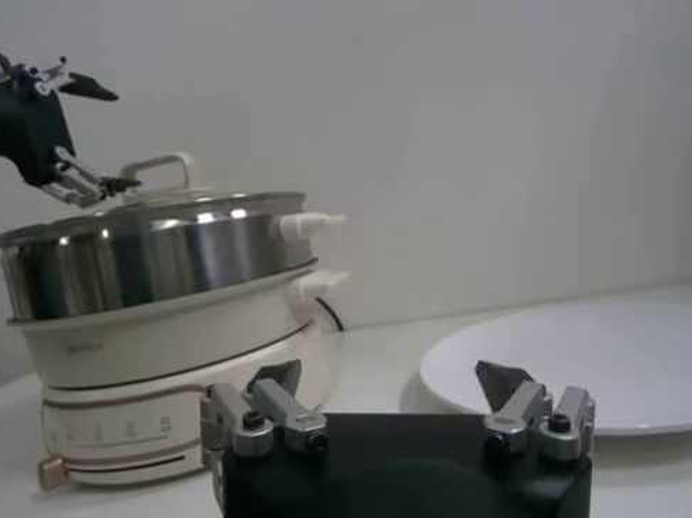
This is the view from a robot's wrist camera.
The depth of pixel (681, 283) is 27.5 inches.
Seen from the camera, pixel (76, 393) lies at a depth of 14.9 inches.
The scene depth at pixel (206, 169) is 31.7 inches.
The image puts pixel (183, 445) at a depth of 14.7 inches.
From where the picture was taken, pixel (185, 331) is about 14.8 inches away.
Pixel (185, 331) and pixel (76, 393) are 4.0 inches apart.
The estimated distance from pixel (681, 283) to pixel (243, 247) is 26.8 inches.
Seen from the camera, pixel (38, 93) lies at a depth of 15.3 inches.
